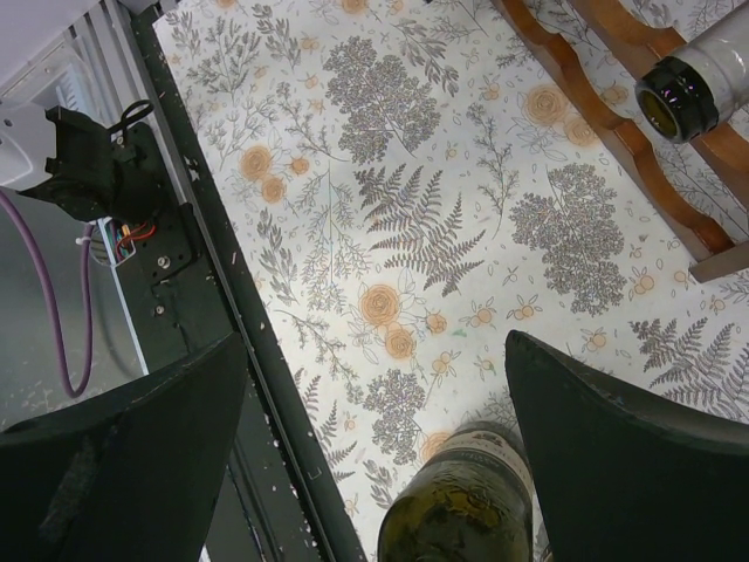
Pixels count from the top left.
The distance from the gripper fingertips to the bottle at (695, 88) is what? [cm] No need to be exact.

That's about 13 cm.

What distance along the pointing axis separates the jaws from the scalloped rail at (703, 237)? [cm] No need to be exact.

About 15 cm along the axis.

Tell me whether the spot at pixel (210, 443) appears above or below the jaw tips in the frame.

In the frame, the spot at pixel (210, 443) is below the jaw tips.

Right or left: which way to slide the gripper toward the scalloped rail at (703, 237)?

Confirmed: right.

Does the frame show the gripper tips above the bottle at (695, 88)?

No.

